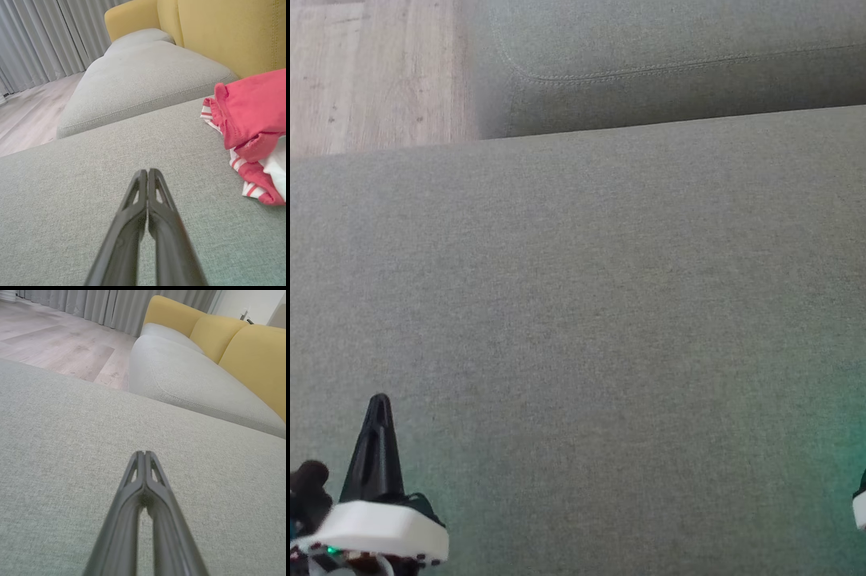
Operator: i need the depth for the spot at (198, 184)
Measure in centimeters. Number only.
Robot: 20.5
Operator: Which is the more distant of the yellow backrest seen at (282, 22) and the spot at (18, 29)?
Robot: spot at (18, 29)
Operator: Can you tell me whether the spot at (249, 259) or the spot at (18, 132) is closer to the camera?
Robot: spot at (249, 259)
